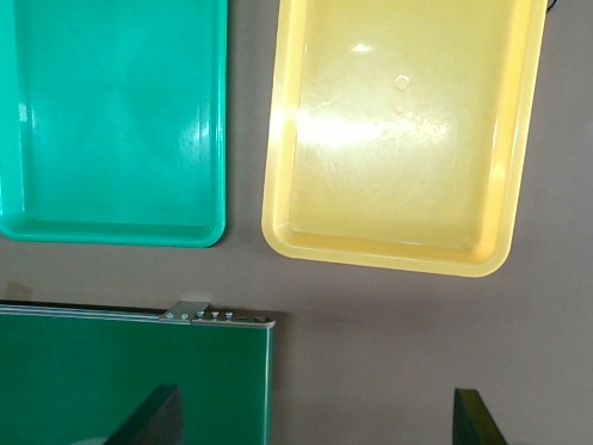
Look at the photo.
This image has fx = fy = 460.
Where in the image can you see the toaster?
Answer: no toaster in view
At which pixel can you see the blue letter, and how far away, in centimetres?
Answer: not in frame
